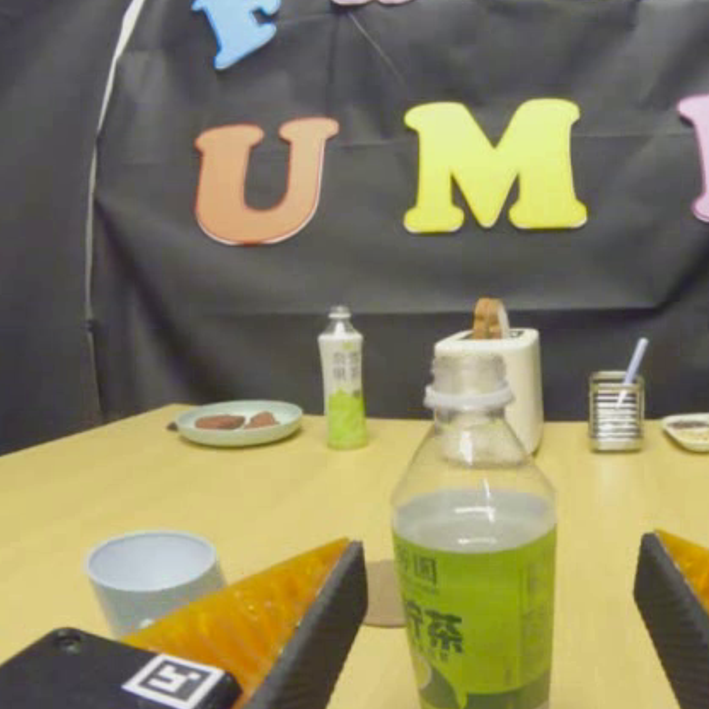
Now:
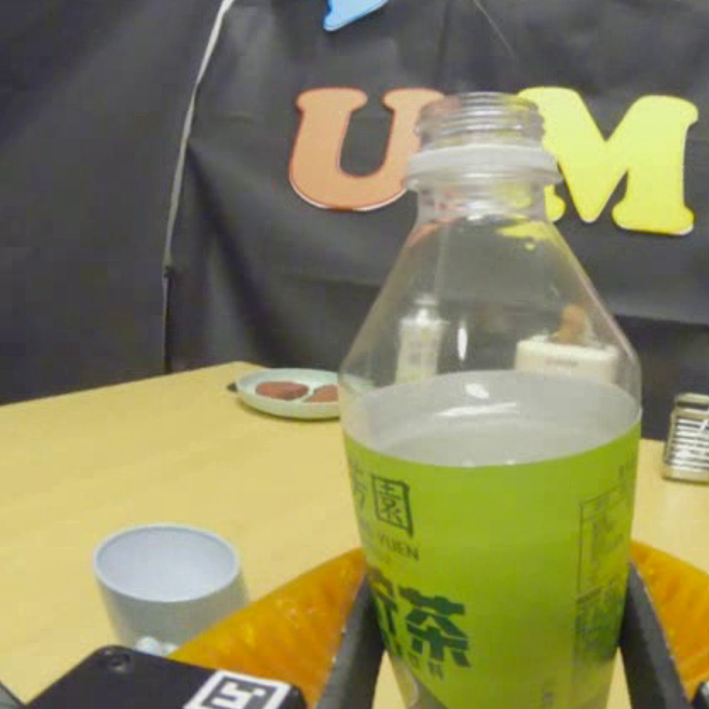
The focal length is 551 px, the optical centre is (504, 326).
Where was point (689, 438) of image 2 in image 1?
[610, 411]
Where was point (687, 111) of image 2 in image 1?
[569, 110]
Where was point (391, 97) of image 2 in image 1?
[286, 130]
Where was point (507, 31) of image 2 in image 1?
[391, 53]
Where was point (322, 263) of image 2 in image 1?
[239, 298]
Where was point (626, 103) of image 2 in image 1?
[511, 109]
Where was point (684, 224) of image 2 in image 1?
[578, 217]
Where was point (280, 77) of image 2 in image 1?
[177, 120]
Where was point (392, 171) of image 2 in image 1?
[295, 202]
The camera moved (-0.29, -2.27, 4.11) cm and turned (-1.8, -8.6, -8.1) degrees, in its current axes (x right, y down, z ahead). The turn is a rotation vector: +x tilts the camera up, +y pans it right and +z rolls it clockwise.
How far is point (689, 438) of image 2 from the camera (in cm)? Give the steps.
In image 1: (610, 411)
Lens distortion: too large to triangulate
Depth ≈ 60.9 cm
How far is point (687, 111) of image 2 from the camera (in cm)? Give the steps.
In image 1: (569, 110)
Lens distortion: too large to triangulate
Depth ≈ 84.1 cm
